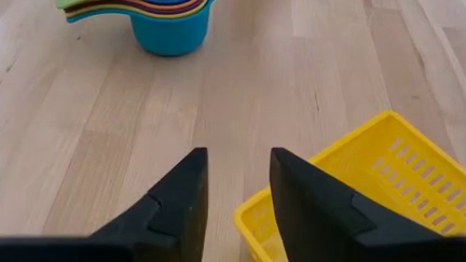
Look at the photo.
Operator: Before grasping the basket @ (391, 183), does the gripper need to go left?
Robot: no
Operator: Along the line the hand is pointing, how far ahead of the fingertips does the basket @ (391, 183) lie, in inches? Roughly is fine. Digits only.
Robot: 5
